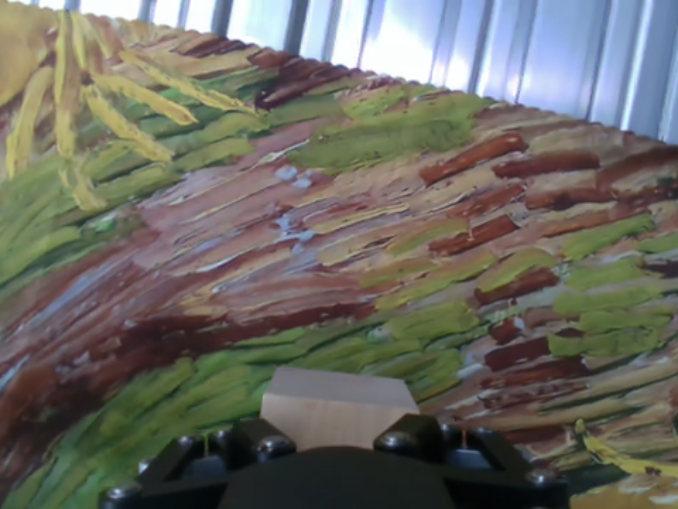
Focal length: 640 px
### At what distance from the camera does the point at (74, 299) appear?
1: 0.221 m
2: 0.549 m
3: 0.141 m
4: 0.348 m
4

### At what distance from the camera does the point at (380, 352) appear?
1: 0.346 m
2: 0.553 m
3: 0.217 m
1

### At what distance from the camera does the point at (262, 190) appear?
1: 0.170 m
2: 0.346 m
2

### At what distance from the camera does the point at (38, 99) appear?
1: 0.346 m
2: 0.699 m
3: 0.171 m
1

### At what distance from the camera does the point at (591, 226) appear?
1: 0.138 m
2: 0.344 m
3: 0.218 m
2

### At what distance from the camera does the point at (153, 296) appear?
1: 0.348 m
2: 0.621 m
1

